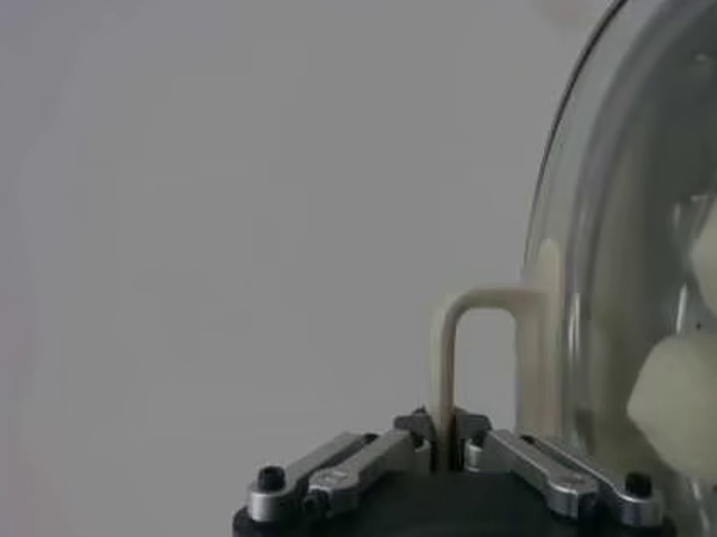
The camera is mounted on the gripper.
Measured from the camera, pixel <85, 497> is 53.7 centimeters away.
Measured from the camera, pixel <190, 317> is 54.6 centimeters away.
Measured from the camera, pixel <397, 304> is 53.9 centimeters away.
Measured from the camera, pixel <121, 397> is 54.3 centimeters away.
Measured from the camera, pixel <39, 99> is 57.0 centimeters away.
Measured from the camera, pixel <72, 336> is 55.0 centimeters away.
